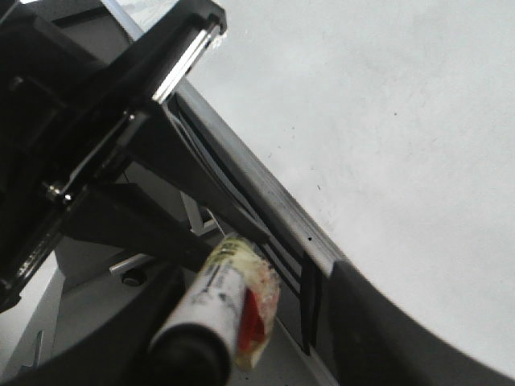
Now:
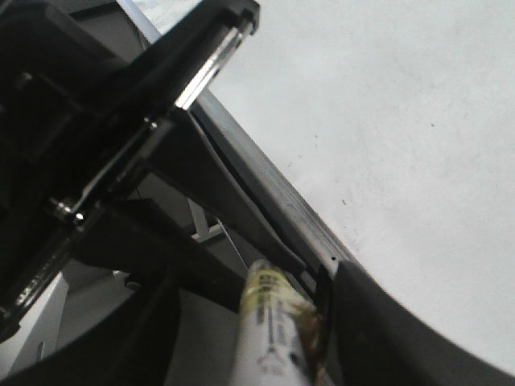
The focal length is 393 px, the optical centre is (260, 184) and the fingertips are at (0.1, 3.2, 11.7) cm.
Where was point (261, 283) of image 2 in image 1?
[221, 248]
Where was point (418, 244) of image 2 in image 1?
[384, 221]
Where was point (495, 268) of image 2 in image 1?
[450, 240]
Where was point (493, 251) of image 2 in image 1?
[449, 224]
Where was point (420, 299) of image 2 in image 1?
[386, 271]
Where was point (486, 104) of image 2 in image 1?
[441, 93]
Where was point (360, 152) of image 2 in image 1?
[332, 141]
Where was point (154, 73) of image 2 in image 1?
[132, 72]
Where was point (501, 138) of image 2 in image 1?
[454, 123]
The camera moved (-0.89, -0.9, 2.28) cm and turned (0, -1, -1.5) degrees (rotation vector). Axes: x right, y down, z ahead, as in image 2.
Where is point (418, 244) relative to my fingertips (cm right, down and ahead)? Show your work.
In image 1: (384, 221)
Lens distortion: small
Without the rotation = (384, 221) rotated by (0, 1, 1.5) degrees = (391, 225)
Disparity in x = 391 - 418 = -27 px
Pixels from centre = 391 - 260 = 131 px
Depth = (focal length × move right - pixels from centre × move ahead) / disparity = (393 × (-0.89) - 131 × 2.28) / (-27) = (-349.77 - 298.68) / (-27) = -648.45 / (-27) = 24.0 cm
Right of the camera = (x - centre x) × depth / focal length = (418 - 260) × 24.0 / 393 = 9.6 cm
Down from the camera = (y - centre y) × depth / focal length = (244 - 184) × 24.0 / 393 = 3.7 cm
Offset = (right, down, depth) - fingertips = (9.6, 3.7, 24.0) - (0.1, 3.2, 11.7) = (9.5, 0.5, 12.3) cm
Is that point where the fingertips would close? no
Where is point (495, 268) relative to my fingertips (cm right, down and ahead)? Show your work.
In image 1: (450, 240)
Lens distortion: small
Without the rotation = (450, 240) rotated by (0, 1, 1.5) degrees = (457, 246)
Disparity in x = 457 - 495 = -38 px
Pixels from centre = 457 - 260 = 197 px
Depth = (focal length × move right - pixels from centre × move ahead) / disparity = (393 × (-0.89) - 197 × 2.28) / (-38) = (-349.77 - 449.16) / (-38) = -798.93 / (-38) = 21.0 cm
Right of the camera ≈ 12.4 cm
Down from the camera ≈ 4.5 cm
Offset = (right, down, depth) - fingertips = (12.4, 4.5, 21.0) - (0.1, 3.2, 11.7) = (12.3, 1.3, 9.3) cm
Is that point where the fingertips would close? no
